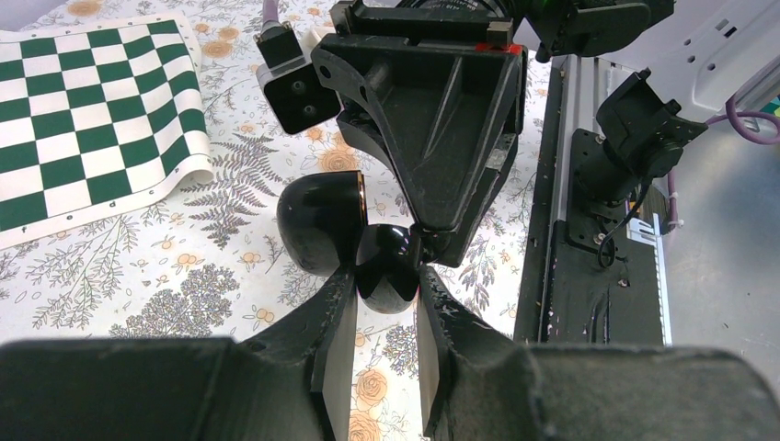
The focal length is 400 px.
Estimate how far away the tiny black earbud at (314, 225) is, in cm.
13.6
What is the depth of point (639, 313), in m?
0.41
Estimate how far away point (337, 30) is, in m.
0.20
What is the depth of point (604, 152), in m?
0.45
